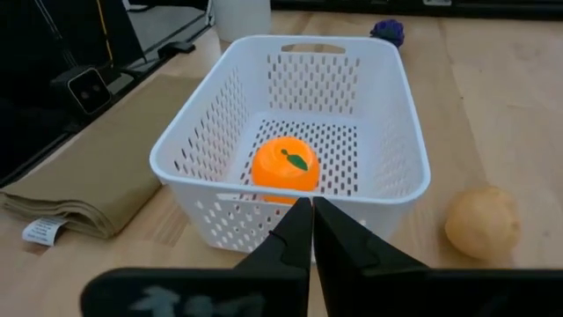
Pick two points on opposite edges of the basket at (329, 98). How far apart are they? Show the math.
Actual size ≈ 15.2 cm
Edges: (151, 153), (419, 127)
Size in pixels = √((419 - 151)² + (153 - 127)²) = 269 px
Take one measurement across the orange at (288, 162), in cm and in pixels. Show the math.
Actual size ≈ 4.6 cm
Edges: (253, 158), (318, 166)
Size in pixels = √((318 - 253)² + (166 - 158)²) = 65 px
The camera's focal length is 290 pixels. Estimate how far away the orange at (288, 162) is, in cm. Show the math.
Depth = focal length · actual size / size in pixels = 290 · 4.6 / 65 = 20.5 cm
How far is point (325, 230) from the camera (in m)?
0.082
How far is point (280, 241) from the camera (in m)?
0.069
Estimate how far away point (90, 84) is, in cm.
32.2
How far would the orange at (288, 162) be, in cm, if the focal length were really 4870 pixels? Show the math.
Depth = focal length · actual size / size in pixels = 4870 · 4.6 / 65 = 344.6 cm
